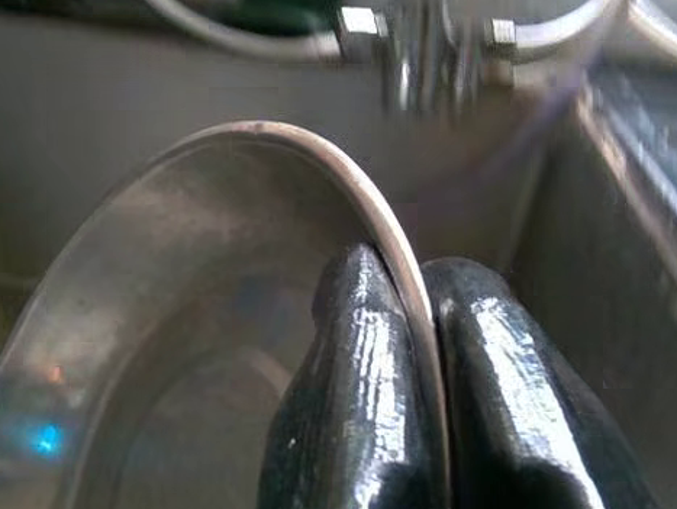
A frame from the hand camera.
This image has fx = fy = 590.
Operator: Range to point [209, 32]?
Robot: ~13.1 in.
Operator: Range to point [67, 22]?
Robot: ~13.9 in.
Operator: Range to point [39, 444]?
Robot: ~7.6 in.
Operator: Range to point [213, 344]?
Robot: ~7.2 in.
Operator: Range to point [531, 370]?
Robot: ~2.5 in.
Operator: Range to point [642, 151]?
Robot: ~9.7 in.
